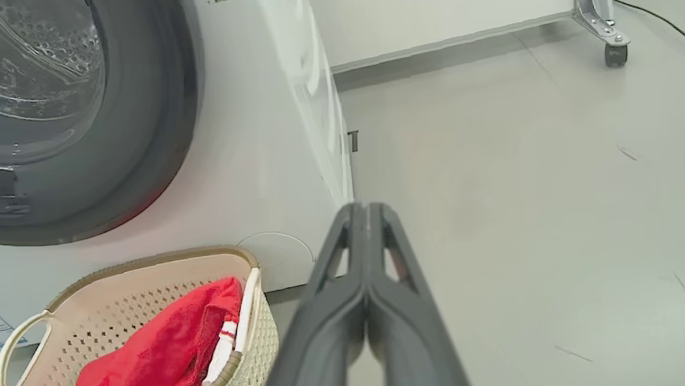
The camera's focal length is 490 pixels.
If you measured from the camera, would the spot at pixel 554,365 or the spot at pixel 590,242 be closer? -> The spot at pixel 554,365.
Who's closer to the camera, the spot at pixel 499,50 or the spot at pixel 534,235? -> The spot at pixel 534,235.
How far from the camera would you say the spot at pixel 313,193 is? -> 568 mm.
